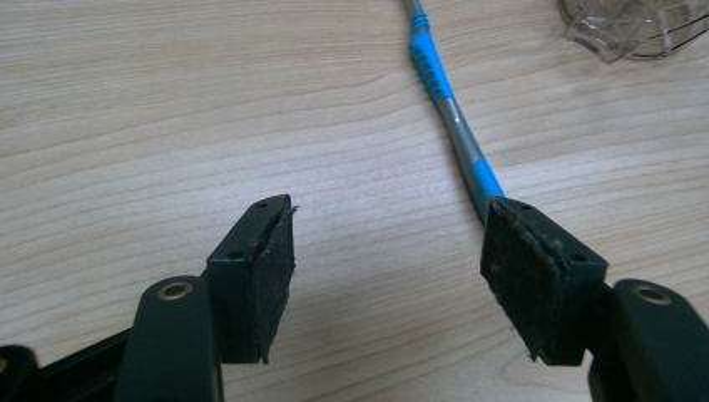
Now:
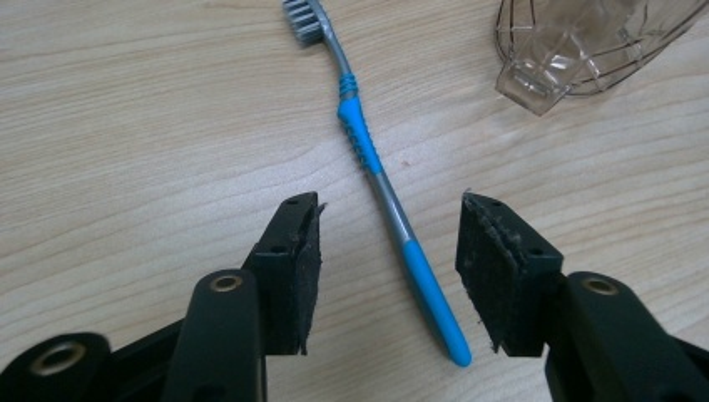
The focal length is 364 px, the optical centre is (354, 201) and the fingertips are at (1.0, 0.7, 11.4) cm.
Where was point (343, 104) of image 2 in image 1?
[416, 37]
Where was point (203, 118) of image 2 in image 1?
[275, 40]
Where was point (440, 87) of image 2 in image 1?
[505, 39]
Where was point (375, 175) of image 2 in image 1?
[445, 99]
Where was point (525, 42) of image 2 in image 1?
[592, 3]
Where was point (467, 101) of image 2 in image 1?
[531, 53]
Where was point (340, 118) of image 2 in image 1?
[411, 49]
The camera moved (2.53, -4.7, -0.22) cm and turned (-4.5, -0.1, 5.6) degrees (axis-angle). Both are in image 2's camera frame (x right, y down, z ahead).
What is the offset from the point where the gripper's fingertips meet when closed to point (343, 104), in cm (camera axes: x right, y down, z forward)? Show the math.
Match in image 1: (416, 37)
Lens distortion: small
With the camera's turn undone = (416, 37) rotated by (4.5, 0.1, -5.6) degrees = (401, -4)
Parallax in y = -4 - 104 = -108 px
Pixels from centre = -4 - 201 = -205 px
Depth = (focal length * move down - pixels from centre * move ahead) / parallax = (364 * (-4.7) - (-205) * (-0.22)) / (-108) = (-1710.8 - 45.1) / (-108) = -1755.9 / (-108) = 16.3 cm
Right of the camera = (x - centre x) * depth / focal length = (343 - 354) * 16.3 / 364 = -0.5 cm
Down from the camera = (y - centre y) * depth / focal length = (104 - 201) * 16.3 / 364 = -4.3 cm
Offset = (right, down, depth) - fingertips = (-0.5, -4.3, 16.3) - (1.0, 0.7, 11.4) = (-1.5, -5.0, 4.9) cm
Is that point where the fingertips would close? no
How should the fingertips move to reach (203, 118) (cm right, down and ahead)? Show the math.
Match in image 1: (275, 40)
Lens distortion: small
With the camera's turn undone = (275, 40) rotated by (4.5, 0.1, -5.6) degrees = (255, 14)
Parallax in y = 14 - 118 = -104 px
Pixels from centre = 14 - 201 = -187 px
Depth = (focal length * move down - pixels from centre * move ahead) / parallax = (364 * (-4.7) - (-187) * (-0.22)) / (-104) = (-1710.8 - 41.14) / (-104) = -1751.94 / (-104) = 16.8 cm
Right of the camera = (x - centre x) * depth / focal length = (203 - 354) * 16.8 / 364 = -7.0 cm
Down from the camera = (y - centre y) * depth / focal length = (118 - 201) * 16.8 / 364 = -3.8 cm
Offset = (right, down, depth) - fingertips = (-7.0, -3.8, 16.8) - (1.0, 0.7, 11.4) = (-8.0, -4.5, 5.4) cm
Is that point where the fingertips would close? no
